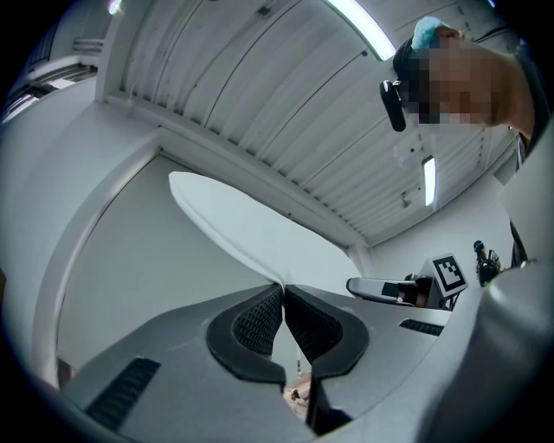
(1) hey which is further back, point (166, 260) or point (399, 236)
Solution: point (399, 236)
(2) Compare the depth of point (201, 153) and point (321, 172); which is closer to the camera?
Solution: point (201, 153)
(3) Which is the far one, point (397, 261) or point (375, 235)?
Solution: point (375, 235)
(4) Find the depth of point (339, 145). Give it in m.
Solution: ~1.36 meters
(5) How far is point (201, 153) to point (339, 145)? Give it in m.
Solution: ~1.55 meters
